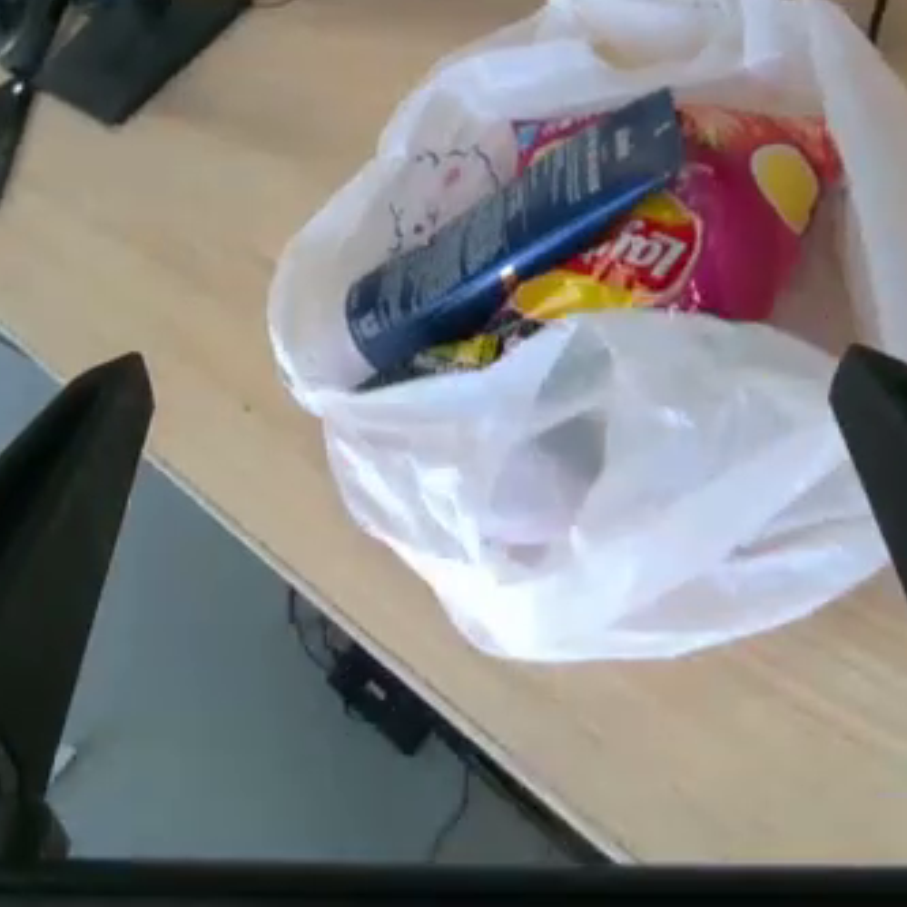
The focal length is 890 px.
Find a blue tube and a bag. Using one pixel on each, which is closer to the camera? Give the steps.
Blue tube: pixel (426, 298), depth ≈ 38.8 cm
Bag: pixel (540, 486), depth ≈ 29.4 cm
Comparison: 29.4 < 38.8
Closer to the camera: bag
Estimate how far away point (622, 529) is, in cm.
25.5
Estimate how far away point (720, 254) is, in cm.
32.1
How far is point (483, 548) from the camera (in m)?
0.29
